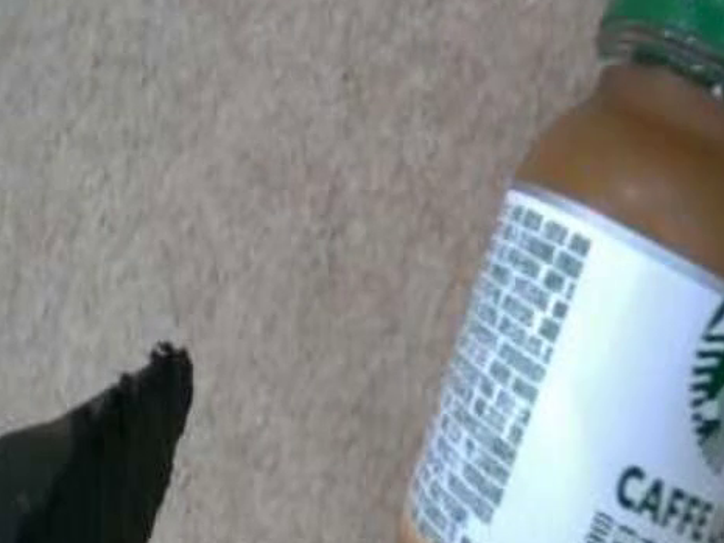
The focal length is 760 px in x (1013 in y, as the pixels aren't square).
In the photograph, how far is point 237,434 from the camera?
204mm

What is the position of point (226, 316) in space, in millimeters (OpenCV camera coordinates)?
(-36, 9, 210)

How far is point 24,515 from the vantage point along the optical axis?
84mm

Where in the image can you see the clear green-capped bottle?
(612,439)

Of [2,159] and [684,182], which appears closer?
[684,182]

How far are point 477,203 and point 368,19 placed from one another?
4.8 centimetres

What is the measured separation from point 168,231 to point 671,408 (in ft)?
0.522

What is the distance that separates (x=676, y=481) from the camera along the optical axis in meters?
0.103

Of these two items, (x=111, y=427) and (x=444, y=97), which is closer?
(x=111, y=427)

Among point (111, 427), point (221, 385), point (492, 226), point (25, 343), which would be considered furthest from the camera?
point (25, 343)

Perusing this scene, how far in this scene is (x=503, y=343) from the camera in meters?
0.115

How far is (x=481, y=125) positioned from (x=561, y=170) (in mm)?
60

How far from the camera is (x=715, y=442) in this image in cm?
10.3

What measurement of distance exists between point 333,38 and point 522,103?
54 millimetres

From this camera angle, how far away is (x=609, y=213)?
10.8cm

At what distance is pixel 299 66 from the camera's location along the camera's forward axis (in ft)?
0.673

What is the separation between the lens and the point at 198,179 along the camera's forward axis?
221 millimetres

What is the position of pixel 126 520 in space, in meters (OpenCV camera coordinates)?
(-0.032, 0.025, 0.104)
